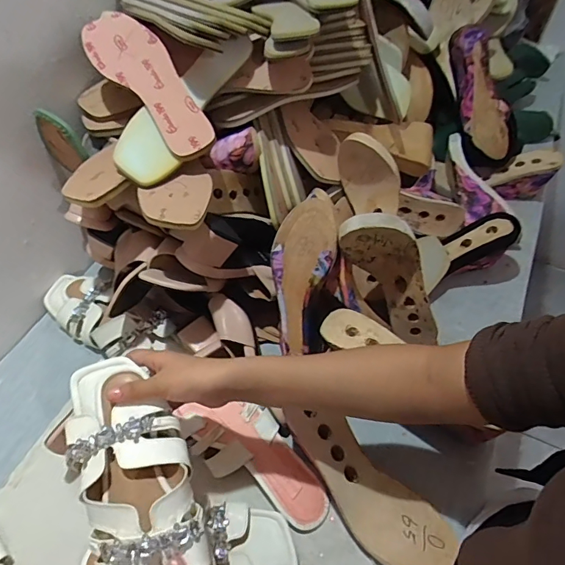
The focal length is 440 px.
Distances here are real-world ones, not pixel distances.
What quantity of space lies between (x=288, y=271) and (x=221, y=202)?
5.70 inches

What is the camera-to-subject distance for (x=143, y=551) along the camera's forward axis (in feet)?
1.189

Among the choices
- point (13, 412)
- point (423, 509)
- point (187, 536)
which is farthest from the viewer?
point (13, 412)

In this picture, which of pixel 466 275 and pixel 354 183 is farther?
pixel 466 275

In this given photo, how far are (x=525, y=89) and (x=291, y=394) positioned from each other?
916 millimetres

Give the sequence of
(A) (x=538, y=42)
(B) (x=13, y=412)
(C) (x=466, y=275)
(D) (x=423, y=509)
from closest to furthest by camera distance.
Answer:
(D) (x=423, y=509), (B) (x=13, y=412), (C) (x=466, y=275), (A) (x=538, y=42)

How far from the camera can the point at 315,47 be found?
62.2cm

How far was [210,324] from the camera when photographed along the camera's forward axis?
1.967 ft

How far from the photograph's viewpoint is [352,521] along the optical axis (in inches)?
19.19

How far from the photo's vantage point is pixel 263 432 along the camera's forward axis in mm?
548

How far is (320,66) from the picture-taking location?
61.7cm

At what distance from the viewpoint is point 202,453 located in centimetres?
53.2

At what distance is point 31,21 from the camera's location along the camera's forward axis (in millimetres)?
537

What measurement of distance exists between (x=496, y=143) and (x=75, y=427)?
757mm

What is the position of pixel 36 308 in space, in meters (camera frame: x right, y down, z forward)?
(-0.382, 0.040, 0.677)

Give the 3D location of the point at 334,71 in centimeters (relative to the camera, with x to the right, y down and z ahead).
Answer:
(7.4, -30.3, 62.7)

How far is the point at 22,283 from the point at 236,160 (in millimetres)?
366

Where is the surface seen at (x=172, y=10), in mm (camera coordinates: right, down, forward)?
(-134, -331, 532)

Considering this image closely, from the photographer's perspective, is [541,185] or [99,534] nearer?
[99,534]

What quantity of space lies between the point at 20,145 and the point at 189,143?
9.29 inches

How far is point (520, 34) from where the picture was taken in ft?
3.292

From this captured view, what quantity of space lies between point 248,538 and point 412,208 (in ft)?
1.641

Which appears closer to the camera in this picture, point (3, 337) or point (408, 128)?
point (3, 337)
